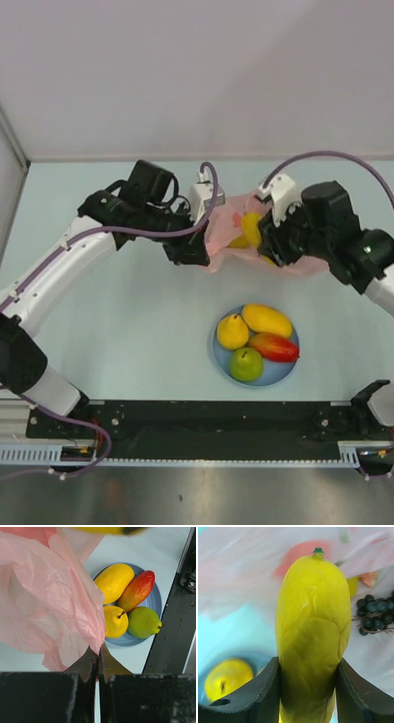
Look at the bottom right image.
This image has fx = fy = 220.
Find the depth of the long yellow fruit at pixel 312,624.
It's 10.8 cm away.
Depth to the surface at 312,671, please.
The camera is 11.7 cm from the surface at 312,671.
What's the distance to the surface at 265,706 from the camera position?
Depth: 8.3 cm.
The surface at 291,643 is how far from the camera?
The depth is 11.4 cm.
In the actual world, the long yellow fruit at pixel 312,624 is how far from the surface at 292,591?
Estimated: 2.0 cm.
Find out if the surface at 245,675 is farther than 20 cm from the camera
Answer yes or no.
yes
